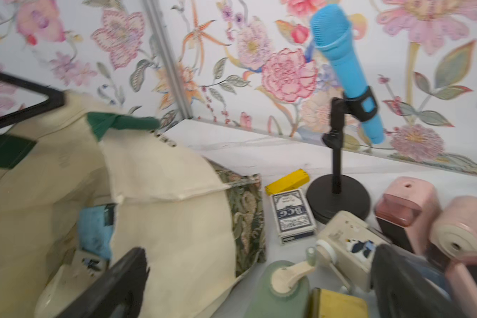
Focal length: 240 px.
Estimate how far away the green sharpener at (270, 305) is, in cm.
25.2
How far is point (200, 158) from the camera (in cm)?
32.3
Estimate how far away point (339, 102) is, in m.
0.340
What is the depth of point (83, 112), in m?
0.266
